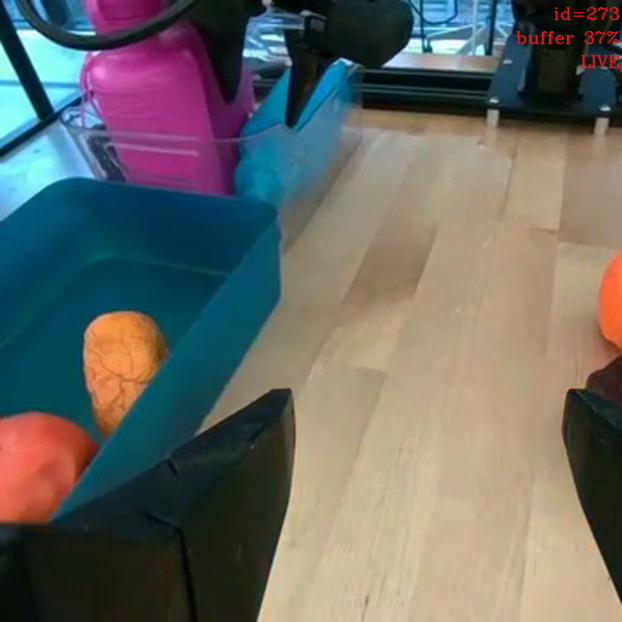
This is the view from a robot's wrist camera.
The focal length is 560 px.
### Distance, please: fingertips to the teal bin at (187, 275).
Distance from the fingertips to the teal bin at (187, 275): 35.2 centimetres.

